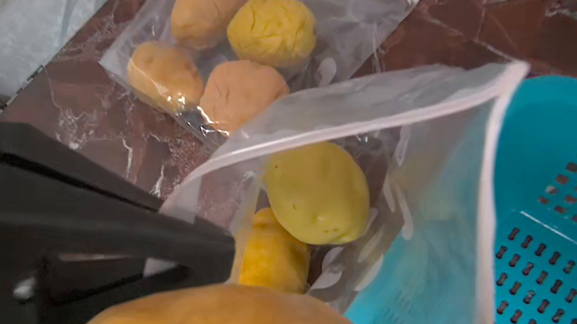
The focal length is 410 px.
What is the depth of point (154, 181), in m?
0.420
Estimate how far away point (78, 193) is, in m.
0.118
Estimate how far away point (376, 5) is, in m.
0.371
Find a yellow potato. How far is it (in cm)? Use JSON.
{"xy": [315, 181], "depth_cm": 26.4}
